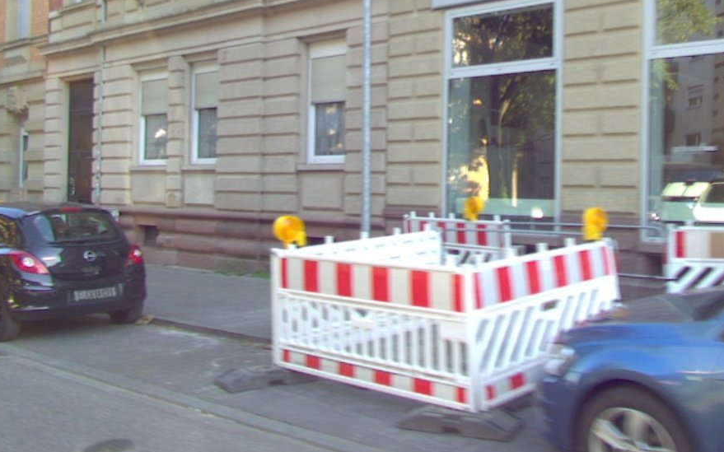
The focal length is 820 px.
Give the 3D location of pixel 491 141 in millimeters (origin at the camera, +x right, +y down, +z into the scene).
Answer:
(2040, -1293, 12745)

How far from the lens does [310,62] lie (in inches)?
531

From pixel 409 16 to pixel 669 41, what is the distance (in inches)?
172

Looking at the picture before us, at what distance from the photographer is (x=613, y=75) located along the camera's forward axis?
9400 millimetres

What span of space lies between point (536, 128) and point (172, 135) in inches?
268

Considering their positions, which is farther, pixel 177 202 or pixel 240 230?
pixel 177 202

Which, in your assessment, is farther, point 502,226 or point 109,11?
point 109,11

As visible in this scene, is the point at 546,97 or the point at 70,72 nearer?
the point at 546,97

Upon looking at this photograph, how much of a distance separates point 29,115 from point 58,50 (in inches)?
94.3

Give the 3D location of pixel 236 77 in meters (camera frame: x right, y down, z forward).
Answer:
(-2.16, -2.51, 14.28)

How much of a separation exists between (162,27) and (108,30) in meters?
1.78

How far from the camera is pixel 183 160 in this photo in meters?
15.7

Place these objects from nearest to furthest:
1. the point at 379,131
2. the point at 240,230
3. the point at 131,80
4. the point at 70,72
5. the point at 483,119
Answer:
the point at 379,131
the point at 483,119
the point at 240,230
the point at 131,80
the point at 70,72

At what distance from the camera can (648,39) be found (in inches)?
359

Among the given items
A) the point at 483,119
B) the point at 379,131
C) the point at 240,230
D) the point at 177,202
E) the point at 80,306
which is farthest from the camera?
the point at 177,202

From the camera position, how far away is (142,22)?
16.0 meters

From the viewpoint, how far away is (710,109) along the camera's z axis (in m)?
15.0

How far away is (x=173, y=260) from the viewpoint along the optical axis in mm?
15681

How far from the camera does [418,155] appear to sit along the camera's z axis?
37.8ft

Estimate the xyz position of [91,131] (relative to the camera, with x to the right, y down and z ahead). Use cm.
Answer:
(-582, -200, 1796)

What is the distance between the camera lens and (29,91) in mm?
20167

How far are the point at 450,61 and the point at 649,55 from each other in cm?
292

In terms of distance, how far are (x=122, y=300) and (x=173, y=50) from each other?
24.4 ft
